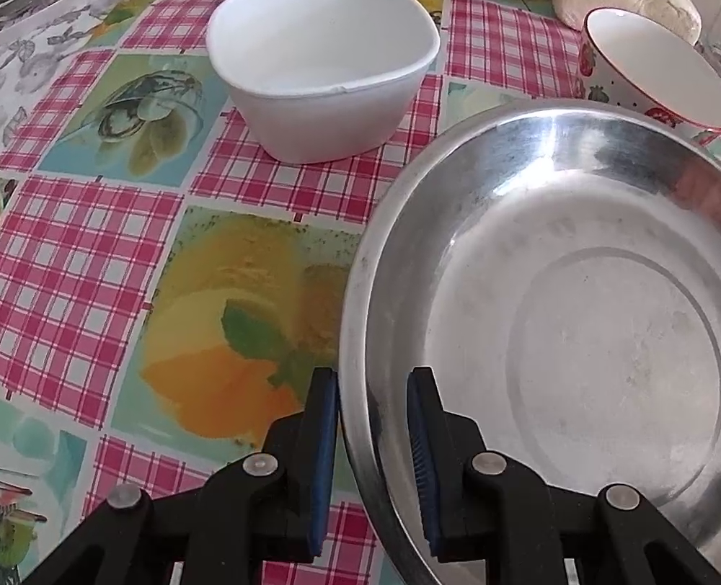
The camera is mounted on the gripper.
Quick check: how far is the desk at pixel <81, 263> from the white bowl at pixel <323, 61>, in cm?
18.5 cm

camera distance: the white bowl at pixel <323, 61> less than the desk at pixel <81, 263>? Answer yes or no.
No

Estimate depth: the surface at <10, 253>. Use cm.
19.5 cm

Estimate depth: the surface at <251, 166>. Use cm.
22.2 cm

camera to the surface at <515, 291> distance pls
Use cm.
16.3 cm

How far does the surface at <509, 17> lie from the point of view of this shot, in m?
0.293 m

